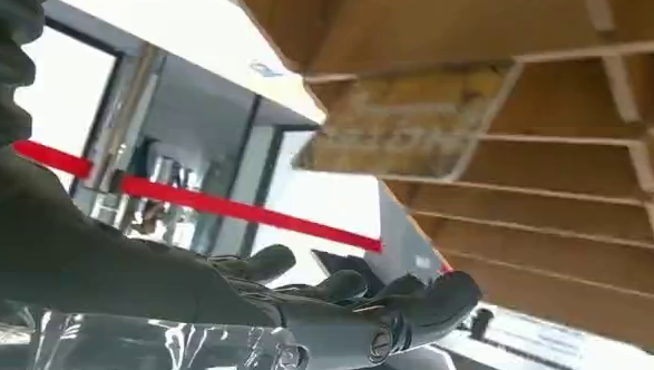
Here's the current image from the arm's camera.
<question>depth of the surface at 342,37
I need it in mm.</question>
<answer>167 mm</answer>
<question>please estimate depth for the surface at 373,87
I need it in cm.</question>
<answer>14.9 cm</answer>
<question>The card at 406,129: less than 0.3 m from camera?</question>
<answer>Yes</answer>
